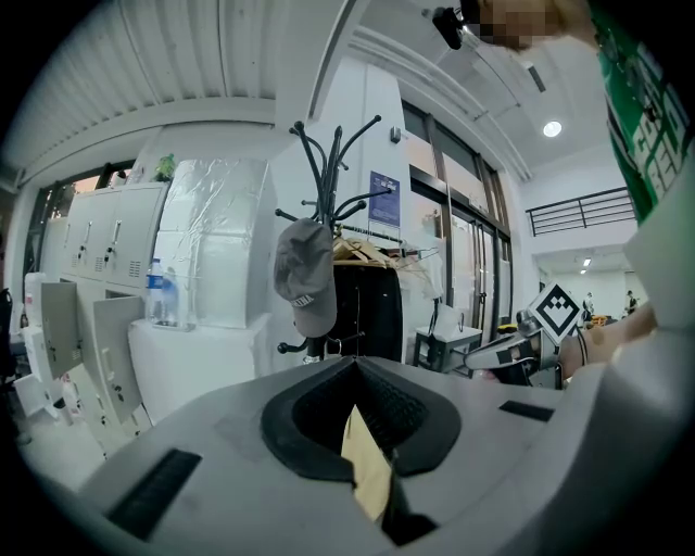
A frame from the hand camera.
A string stretched from the cap at column 305, row 277 to the spot at column 365, row 241 would measure 673 mm.
Taking depth into account, the rack at column 326, row 179 and the spot at column 451, row 190 are 2420 mm apart.
Straight-line distance, the spot at column 328, row 133 to the spot at column 464, row 168: 2887 mm.
Straight-line distance, the spot at column 431, row 213 to the spot at column 279, row 317: 2175 mm.
Depth comparison of the rack at column 326, row 179 and the spot at column 464, row 168: the farther is the spot at column 464, row 168.
Along the optical axis, the spot at column 451, row 190 lies beyond the cap at column 305, row 277 by 1664 mm.
